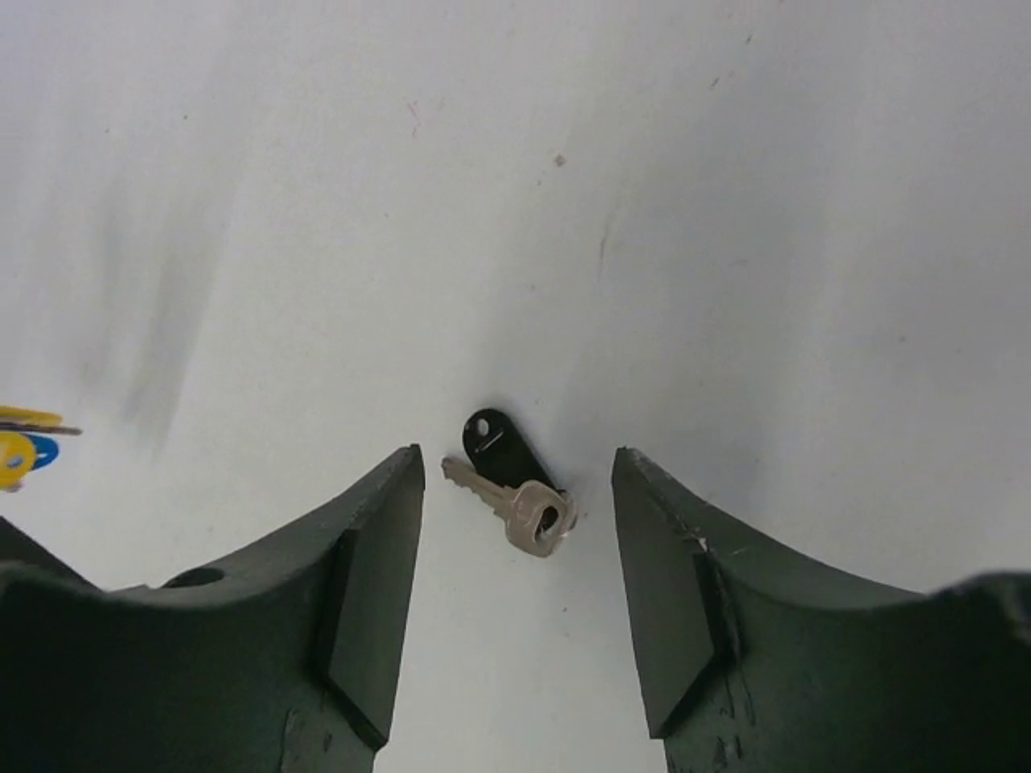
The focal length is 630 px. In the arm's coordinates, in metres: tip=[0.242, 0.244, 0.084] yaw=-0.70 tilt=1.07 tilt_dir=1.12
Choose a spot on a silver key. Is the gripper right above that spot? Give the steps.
Silver key: pixel (538, 516)
Going straight down, the gripper lands at: (607, 463)
Gap right in the picture ≈ -0.024 m
Gap up in the picture ≈ -0.018 m
Picture right, in the arm's axes = (cos(yaw), sin(yaw)) = (cos(-0.70), sin(-0.70)) = (0.765, -0.644)
Picture up, in the arm's axes = (-sin(yaw), cos(yaw)) = (0.644, 0.765)
Move = gap right * picture right + gap up * picture up = -0.024 * (0.765, -0.644) + (-0.018) * (0.644, 0.765) = (-0.030, 0.002) m
Goal = tip + move = (0.242, 0.244) + (-0.030, 0.002) = (0.212, 0.246) m
Distance to move = sqrt((-0.030)^2 + 0.002^2) = 0.030 m
Lined up (within 0.02 m)? 0.030 >= 0.02, so no
